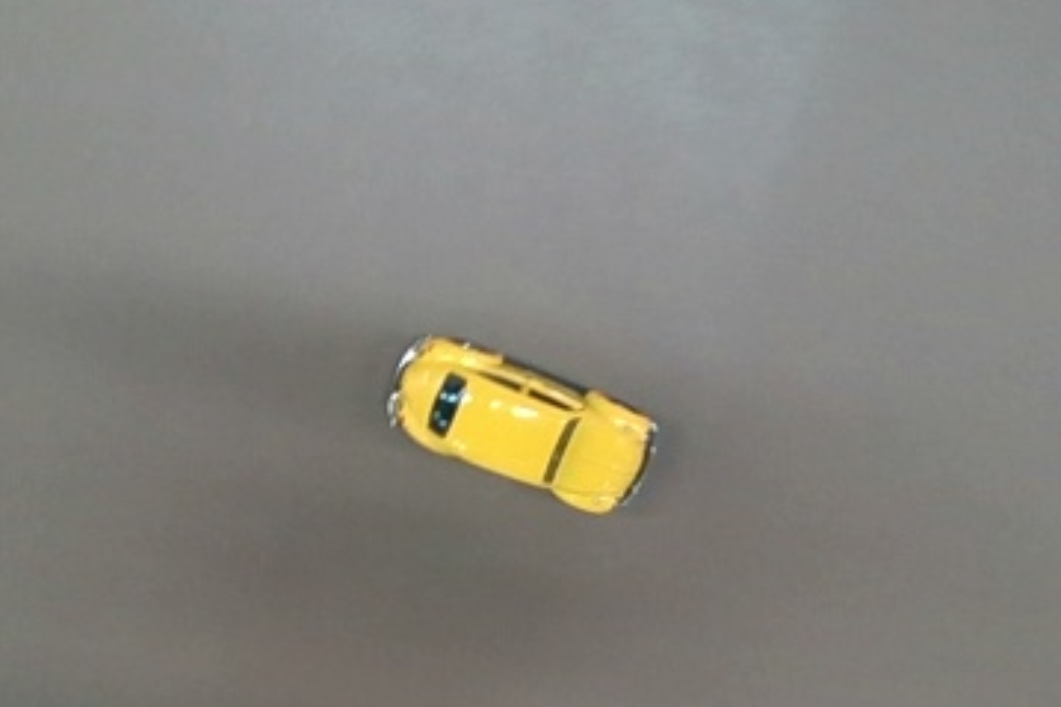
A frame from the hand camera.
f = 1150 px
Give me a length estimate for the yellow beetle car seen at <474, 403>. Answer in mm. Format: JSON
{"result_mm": 113}
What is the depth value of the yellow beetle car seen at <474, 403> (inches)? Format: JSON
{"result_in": 18.2}
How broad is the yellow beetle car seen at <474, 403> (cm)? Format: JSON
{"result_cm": 4.6}
